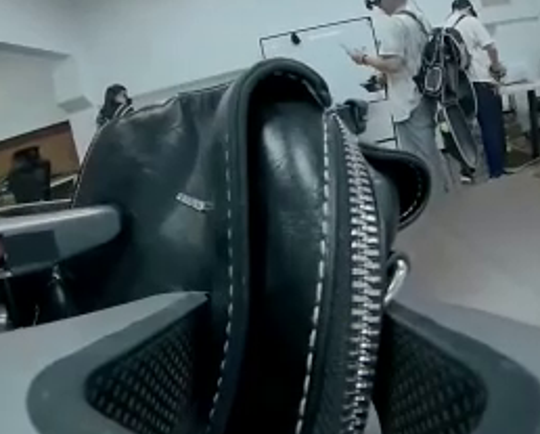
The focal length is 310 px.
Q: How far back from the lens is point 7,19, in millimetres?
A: 2171 mm
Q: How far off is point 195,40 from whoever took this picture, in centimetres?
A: 309.5 cm
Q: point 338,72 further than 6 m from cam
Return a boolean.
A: false
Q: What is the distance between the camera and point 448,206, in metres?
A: 0.668 m
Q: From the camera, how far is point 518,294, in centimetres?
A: 36.0 cm
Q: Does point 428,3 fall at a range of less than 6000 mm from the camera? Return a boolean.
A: true
